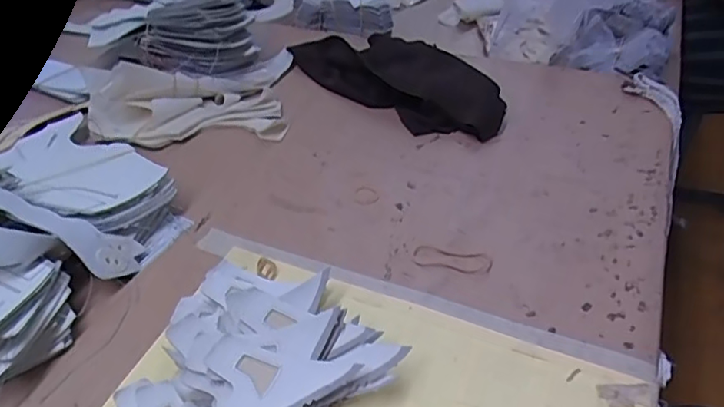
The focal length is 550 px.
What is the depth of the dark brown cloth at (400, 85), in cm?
61.0
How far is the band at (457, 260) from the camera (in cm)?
42.8
